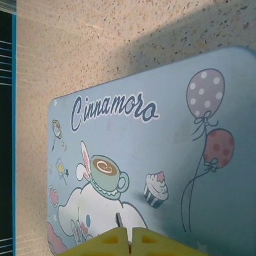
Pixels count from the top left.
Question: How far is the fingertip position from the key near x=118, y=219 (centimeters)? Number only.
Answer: 2.8

